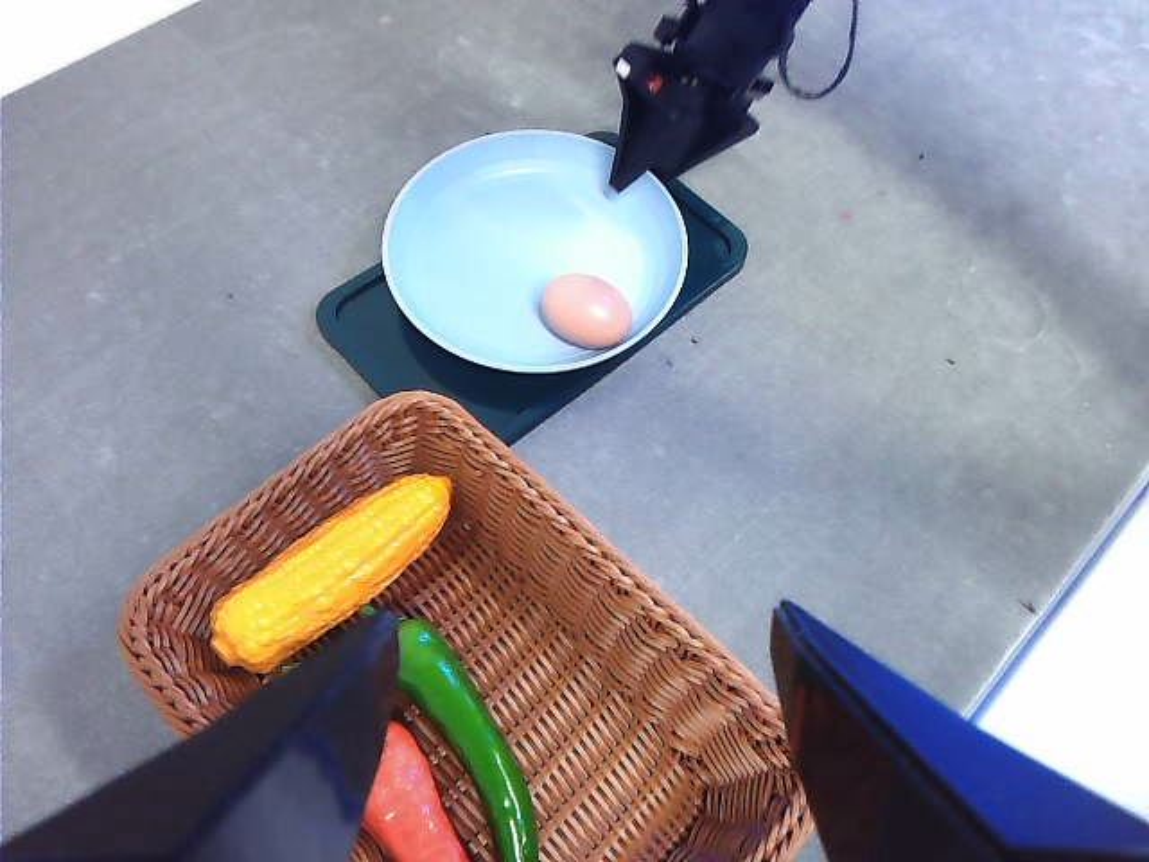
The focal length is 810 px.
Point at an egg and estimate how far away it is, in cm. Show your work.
Location: (584, 309)
Edge pixels: (541, 310), (631, 310)
Size in the image = 631 - 541 = 90 px
Actual size ≈ 5.9 cm
Depth = focal length × actual size / size in the image = 810 × 5.9 / 90 = 53.1 cm
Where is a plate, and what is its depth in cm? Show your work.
Location: (512, 211)
Edge pixels: (383, 251), (686, 251)
Size in the image = 686 - 383 = 303 px
Actual size ≈ 20.3 cm
Depth = focal length × actual size / size in the image = 810 × 20.3 / 303 = 54.3 cm
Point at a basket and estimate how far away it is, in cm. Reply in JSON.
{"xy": [649, 740], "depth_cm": 41.7}
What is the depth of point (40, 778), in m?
0.409
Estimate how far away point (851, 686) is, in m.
0.097
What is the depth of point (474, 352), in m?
0.520
